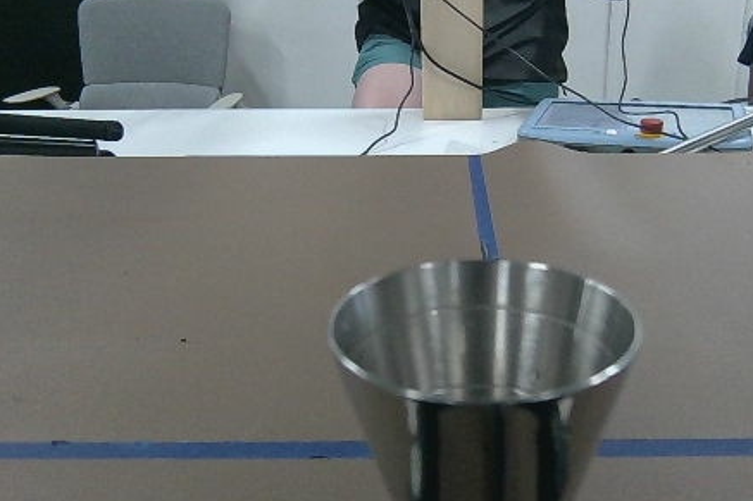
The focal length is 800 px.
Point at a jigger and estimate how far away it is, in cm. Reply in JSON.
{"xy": [486, 417], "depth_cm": 10.4}
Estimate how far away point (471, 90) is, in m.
1.247
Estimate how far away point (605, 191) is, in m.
0.567
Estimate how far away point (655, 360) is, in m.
0.345
